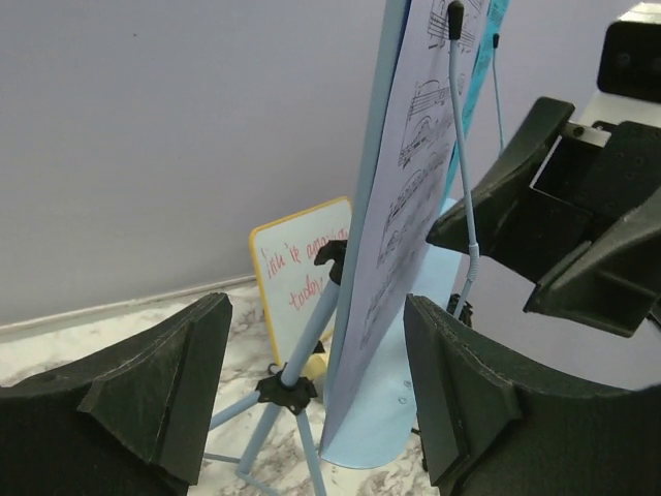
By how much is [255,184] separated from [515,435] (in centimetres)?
78.5

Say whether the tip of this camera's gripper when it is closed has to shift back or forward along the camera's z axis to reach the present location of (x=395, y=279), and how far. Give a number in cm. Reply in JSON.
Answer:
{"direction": "forward", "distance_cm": 9.0}

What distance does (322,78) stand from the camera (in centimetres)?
73.2

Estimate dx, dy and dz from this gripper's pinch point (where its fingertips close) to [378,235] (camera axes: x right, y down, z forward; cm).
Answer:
(2.5, -2.6, 1.5)

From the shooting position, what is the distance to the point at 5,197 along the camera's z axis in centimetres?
53.2

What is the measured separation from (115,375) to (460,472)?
74mm

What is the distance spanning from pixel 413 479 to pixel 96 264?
67.5 cm

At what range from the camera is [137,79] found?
0.533m

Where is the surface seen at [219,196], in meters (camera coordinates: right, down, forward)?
(-0.217, -0.106, 0.765)

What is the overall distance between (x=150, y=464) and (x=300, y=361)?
36.1cm

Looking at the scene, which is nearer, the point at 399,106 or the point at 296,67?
the point at 399,106

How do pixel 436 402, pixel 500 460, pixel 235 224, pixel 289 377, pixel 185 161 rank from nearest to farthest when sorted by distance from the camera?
1. pixel 500 460
2. pixel 436 402
3. pixel 289 377
4. pixel 185 161
5. pixel 235 224

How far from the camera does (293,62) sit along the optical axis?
0.670m

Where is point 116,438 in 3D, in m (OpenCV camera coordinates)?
(-0.040, 0.034, 0.073)

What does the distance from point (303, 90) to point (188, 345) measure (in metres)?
0.691

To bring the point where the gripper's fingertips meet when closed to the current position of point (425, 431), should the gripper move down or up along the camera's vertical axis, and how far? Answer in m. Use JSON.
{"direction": "down", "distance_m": 0.035}

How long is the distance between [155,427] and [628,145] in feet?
0.826

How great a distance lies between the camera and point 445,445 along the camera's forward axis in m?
0.098

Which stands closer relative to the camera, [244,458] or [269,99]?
[244,458]

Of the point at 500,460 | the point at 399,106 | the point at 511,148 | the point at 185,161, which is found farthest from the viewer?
the point at 185,161

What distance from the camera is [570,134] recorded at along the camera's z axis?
0.782ft

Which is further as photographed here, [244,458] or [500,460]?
[244,458]

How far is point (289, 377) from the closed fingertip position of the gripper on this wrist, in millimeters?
332

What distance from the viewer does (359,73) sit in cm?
78.5

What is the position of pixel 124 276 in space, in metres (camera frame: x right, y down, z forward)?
(-0.391, 0.043, 0.751)

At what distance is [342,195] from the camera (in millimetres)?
1026

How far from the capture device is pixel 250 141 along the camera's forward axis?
0.724 meters
